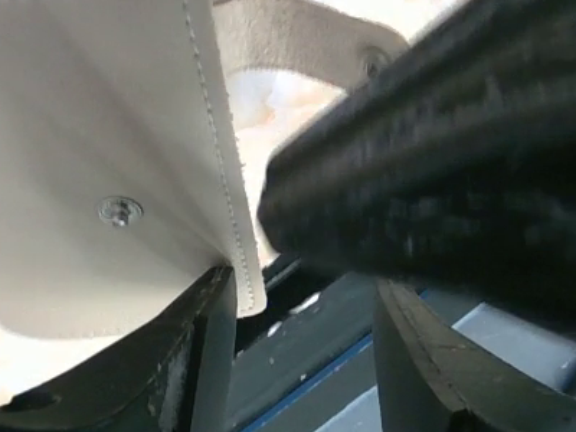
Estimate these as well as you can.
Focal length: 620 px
Operator: For the spot at pixel (238, 342) and the spot at pixel (339, 238), whose distance to the camera is larger?
Robot: The spot at pixel (238, 342)
Operator: What's the distance to the spot at pixel (252, 90) from the camera position? (Unit: cm) Spell it out.
Robot: Seventeen centimetres
Operator: Along the viewing direction, how far away is the spot at pixel (29, 287)? (Unit: cm) Spell it out.
Robot: Fifteen centimetres
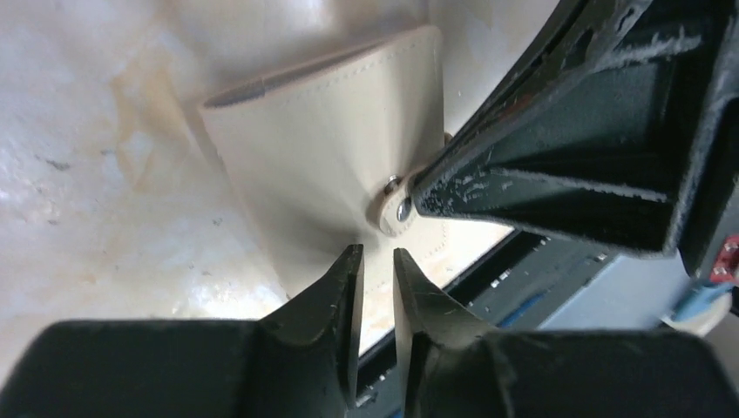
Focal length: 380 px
Operator: For the spot at pixel (394, 198) and the spot at pixel (53, 151), whose distance to the camera is larger?
Robot: The spot at pixel (394, 198)
Operator: What's the distance to the spot at pixel (267, 220) from the camera position? (Unit: cm) Spell it out.
Robot: Thirteen centimetres
Operator: Along the viewing direction, how far away is the spot at pixel (611, 86)? (Unit: cm) Spell it out.
Robot: Nine centimetres
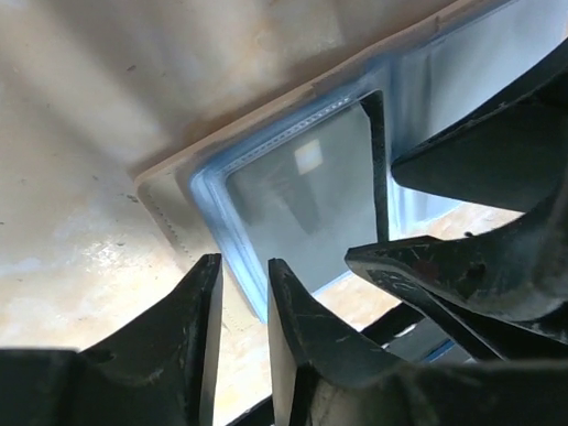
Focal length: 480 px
Operator: For the spot at pixel (183, 206) and the spot at pixel (564, 107), whose distance to the camera is larger?
Robot: The spot at pixel (183, 206)
Operator: What's the distance to the spot at pixel (463, 253) from the camera position? (Unit: cm) Spell it out.
Robot: Eleven centimetres
Operator: Along the viewing direction, how far away is the spot at pixel (402, 41)? (Unit: cm) Spell it out.
Robot: Fifteen centimetres
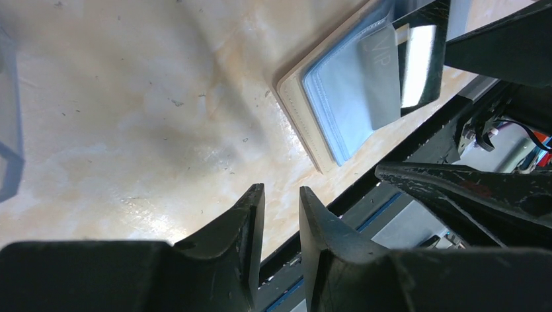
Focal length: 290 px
Operator: For the spot at pixel (344, 197) and the spot at pixel (324, 121), whose distance to the camera is larger?
Robot: The spot at pixel (344, 197)
Operator: What's the distance to the spot at pixel (459, 289) from the camera position? (Unit: cm) Spell it out.
Robot: Three centimetres
Operator: Along the viewing direction, how far away is the spot at pixel (451, 126)? (Unit: cm) Spell it out.
Robot: Thirty-three centimetres
